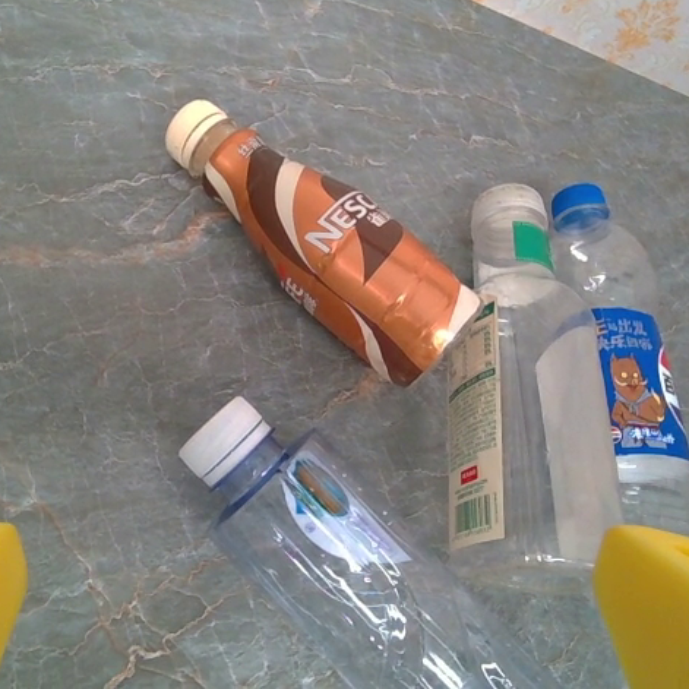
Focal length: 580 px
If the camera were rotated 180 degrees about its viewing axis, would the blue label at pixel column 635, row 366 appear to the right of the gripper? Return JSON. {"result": "no"}
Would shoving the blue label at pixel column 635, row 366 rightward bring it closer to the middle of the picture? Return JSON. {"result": "no"}
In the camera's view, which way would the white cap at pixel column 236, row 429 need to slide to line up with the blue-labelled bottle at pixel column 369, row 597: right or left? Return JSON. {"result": "right"}
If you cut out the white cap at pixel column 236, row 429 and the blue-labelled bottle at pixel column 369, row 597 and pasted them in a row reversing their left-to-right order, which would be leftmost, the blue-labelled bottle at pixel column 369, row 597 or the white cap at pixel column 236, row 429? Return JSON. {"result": "the blue-labelled bottle"}
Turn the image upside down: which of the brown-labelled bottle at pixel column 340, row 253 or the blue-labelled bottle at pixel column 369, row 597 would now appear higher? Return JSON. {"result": "the blue-labelled bottle"}
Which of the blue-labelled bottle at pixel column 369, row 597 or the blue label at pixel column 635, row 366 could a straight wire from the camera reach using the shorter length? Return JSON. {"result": "the blue-labelled bottle"}
